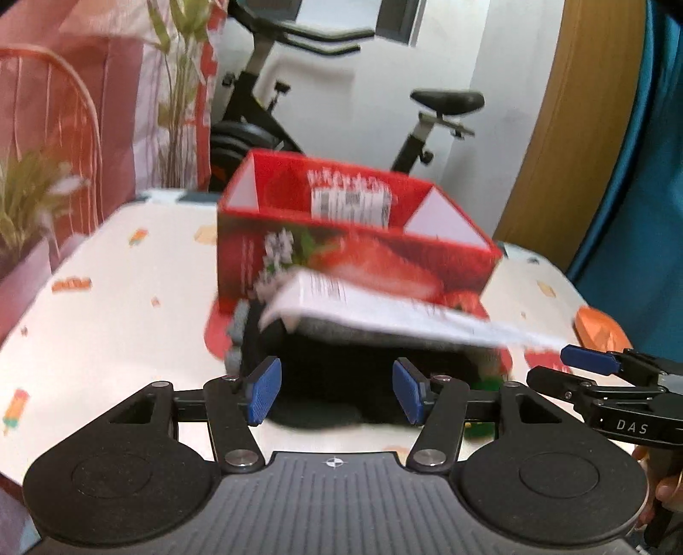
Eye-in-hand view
Operator: Estimate how far from the lens the red strawberry-print box at pixel <342, 252> is. (in mm) Leave out the unit.
Robot: 297
Operator: i need the depth for the white plastic-wrapped packet at pixel <384, 312>
(in mm) Leave out the unit.
Robot: 218
Operator: how far between the red strawberry-print box at pixel <342, 252> and the white plastic-wrapped packet at pixel <384, 312>
(in mm) Leave out the unit.
Robot: 98
Operator: Is point <207, 377> more remote from the camera than point <169, 68>?
Robot: No
Operator: If I'm looking through this camera, how far away is the white patterned table at pixel <128, 308>? (in mm) Leave out the unit.
Robot: 304
